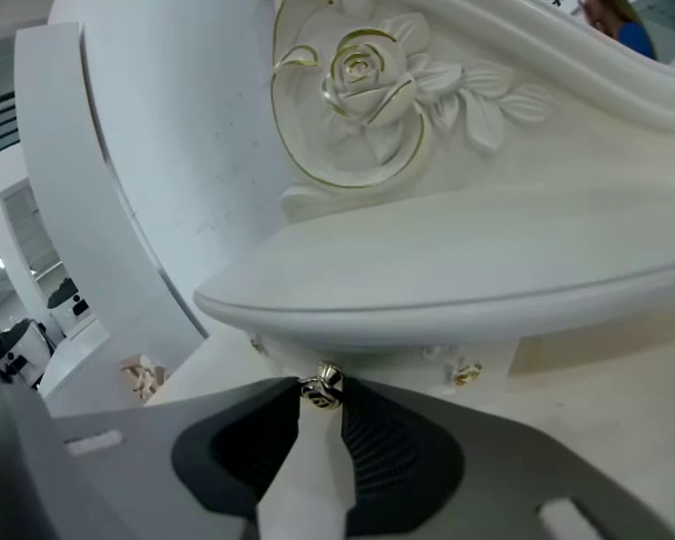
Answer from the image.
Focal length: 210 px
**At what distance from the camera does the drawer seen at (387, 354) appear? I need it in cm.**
Close to 9.5cm.

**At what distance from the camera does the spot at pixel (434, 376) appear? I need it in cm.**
Close to 9.8cm.

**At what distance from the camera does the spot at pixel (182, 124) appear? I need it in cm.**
Close to 25.3cm.

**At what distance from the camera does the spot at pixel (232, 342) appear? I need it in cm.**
Close to 21.5cm.

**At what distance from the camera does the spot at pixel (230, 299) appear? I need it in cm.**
Close to 9.8cm.

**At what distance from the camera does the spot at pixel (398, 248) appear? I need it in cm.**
Close to 8.8cm.

